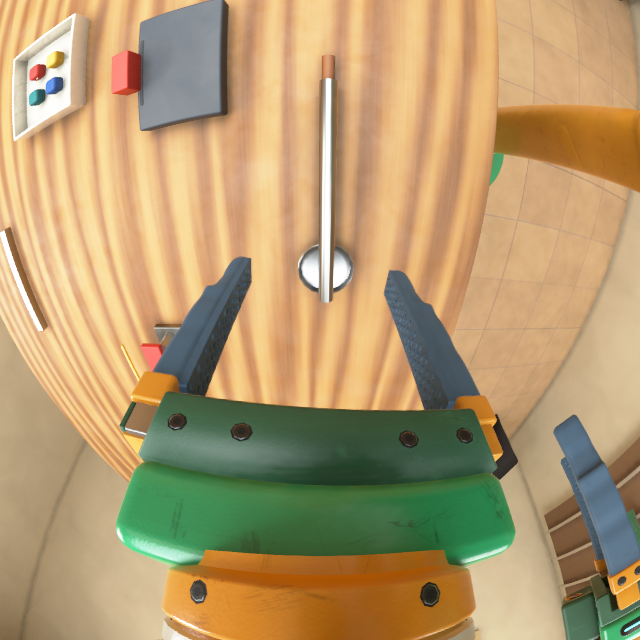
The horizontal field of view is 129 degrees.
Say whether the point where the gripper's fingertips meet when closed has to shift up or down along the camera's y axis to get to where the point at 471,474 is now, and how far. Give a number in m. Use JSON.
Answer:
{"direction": "down", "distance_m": 0.061}

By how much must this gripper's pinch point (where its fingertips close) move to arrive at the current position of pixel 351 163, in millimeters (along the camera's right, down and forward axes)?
(31, -125, 79)

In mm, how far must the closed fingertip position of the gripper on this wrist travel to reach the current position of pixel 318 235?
113

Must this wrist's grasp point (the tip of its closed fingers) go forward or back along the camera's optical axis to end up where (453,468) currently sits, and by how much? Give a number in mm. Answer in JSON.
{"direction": "back", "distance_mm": 115}

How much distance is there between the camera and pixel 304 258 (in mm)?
294

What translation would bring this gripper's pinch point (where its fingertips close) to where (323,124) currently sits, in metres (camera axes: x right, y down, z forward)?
(0.003, -0.140, 0.035)

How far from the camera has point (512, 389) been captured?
1.64 metres

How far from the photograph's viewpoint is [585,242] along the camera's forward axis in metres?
1.01

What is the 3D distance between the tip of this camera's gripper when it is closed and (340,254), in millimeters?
136

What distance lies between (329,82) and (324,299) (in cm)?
21.3

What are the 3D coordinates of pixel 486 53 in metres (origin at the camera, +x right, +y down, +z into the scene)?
(0.171, -0.274, 0.161)

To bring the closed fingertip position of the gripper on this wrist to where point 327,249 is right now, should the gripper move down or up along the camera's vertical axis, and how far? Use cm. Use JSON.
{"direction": "up", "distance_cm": 4.1}

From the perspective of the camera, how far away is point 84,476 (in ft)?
5.41

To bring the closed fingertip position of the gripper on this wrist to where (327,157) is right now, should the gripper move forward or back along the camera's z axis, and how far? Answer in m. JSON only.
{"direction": "forward", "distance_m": 0.051}

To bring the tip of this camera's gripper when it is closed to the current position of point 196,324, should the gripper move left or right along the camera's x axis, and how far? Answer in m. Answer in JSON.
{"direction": "left", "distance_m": 0.047}

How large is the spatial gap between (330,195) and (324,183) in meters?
0.01

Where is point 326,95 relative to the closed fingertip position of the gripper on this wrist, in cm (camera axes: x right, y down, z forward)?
(0.6, -16.2, 1.9)

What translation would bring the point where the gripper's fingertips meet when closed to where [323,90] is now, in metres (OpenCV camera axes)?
(0.003, -0.167, 0.018)

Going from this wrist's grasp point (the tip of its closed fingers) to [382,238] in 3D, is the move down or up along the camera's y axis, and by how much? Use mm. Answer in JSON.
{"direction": "up", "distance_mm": 61}
